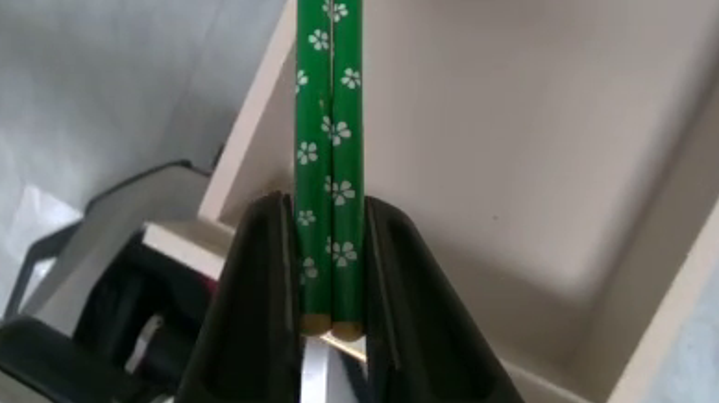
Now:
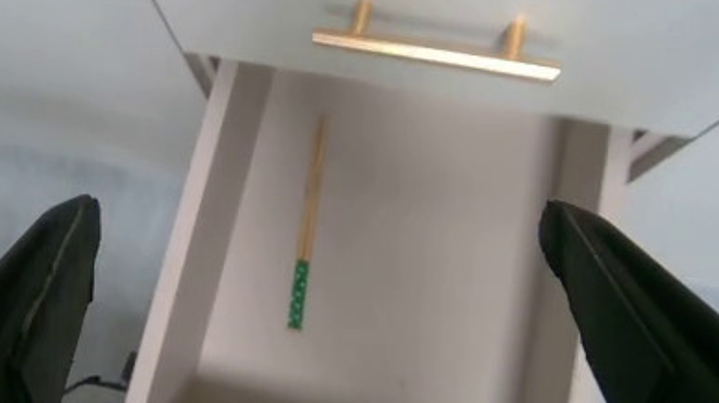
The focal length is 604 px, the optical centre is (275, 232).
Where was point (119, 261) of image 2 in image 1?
[227, 51]
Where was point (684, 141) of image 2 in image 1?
out of view
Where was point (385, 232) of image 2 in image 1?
[518, 54]
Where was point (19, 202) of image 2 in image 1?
out of view
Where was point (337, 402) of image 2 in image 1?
[424, 225]
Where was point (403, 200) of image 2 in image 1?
[549, 20]
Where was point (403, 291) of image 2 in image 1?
[523, 123]
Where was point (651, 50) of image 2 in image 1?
out of view
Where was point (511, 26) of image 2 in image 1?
out of view
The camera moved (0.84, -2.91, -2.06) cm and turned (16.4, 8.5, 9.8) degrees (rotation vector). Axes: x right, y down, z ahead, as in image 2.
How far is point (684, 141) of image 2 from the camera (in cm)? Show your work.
In image 1: out of view, so can't triangulate
Depth by eye ≈ 42.5 cm
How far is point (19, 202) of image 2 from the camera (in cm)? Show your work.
In image 1: out of view, so can't triangulate
Depth by eye ≈ 116.5 cm
